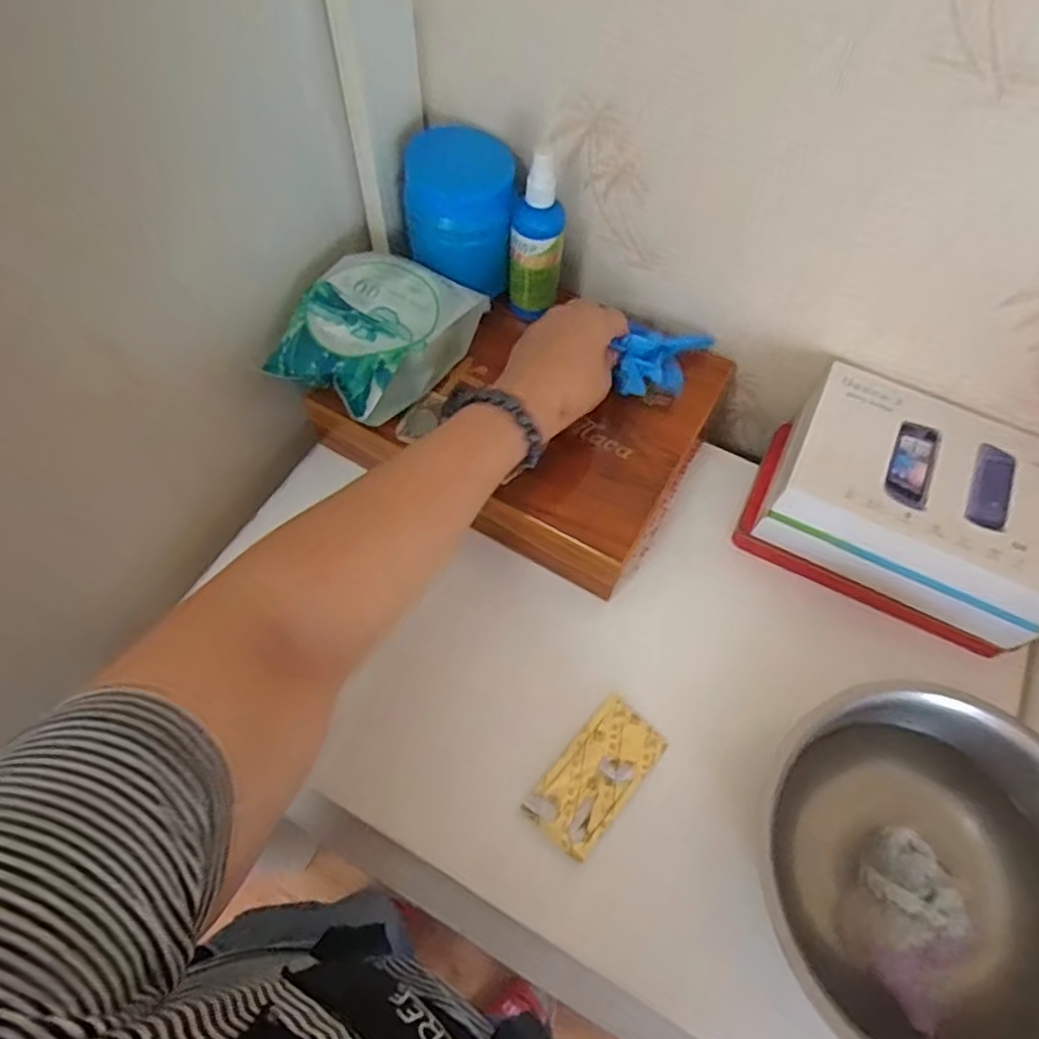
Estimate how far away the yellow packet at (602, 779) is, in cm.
43.2
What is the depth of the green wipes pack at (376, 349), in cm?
48.7
